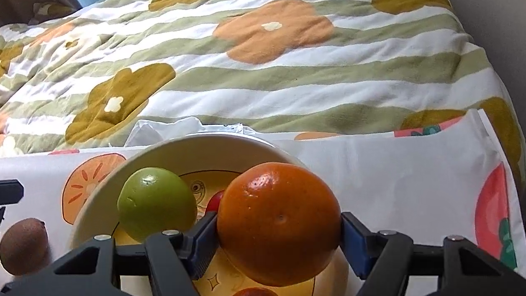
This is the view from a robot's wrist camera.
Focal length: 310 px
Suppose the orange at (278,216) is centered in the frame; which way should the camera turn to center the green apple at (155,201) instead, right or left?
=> left
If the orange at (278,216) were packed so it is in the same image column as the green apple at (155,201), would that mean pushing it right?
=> no
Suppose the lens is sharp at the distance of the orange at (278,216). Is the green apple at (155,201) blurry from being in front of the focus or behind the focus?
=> behind the focus
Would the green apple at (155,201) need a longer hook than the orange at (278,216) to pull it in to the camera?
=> yes
